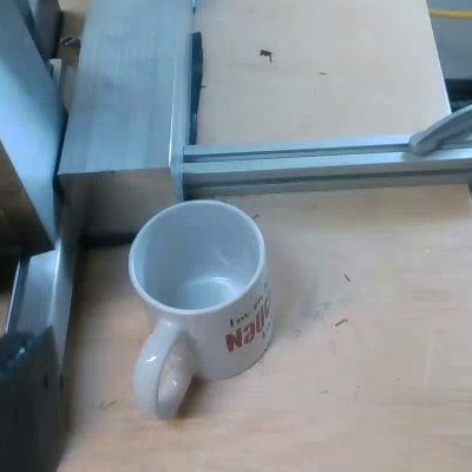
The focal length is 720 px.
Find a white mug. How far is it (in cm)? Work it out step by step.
Position in the image: (202, 271)
Edges: (196, 201), (203, 377)
Size in the image = √((203 − 196)² + (377 − 201)²) = 176 px
Real size ≈ 11.5 cm
Depth = focal length × real size ÷ size in the image = 720 × 11.5 ÷ 176 = 47.0 cm
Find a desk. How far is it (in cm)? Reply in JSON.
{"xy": [355, 59], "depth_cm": 66.0}
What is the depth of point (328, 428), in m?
0.454
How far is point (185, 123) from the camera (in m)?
0.582
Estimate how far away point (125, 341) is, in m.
0.499
